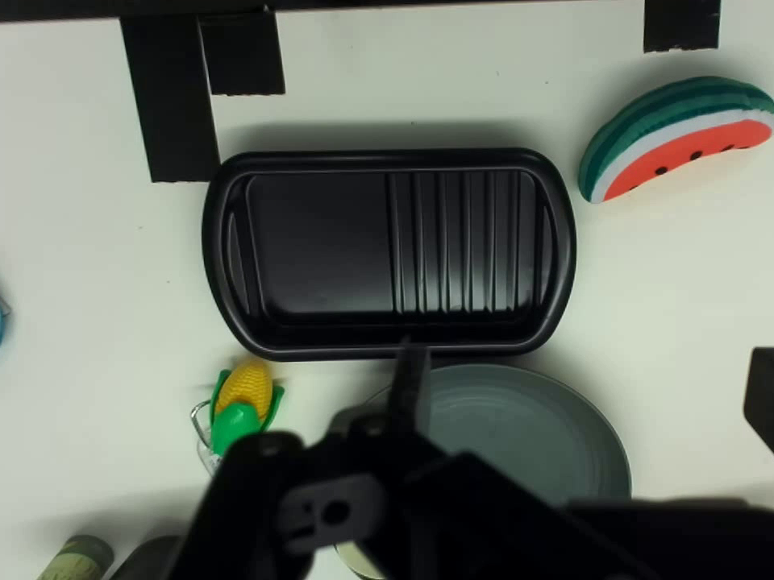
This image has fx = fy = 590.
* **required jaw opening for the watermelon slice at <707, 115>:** 0.051 m
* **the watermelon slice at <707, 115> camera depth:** 0.368 m
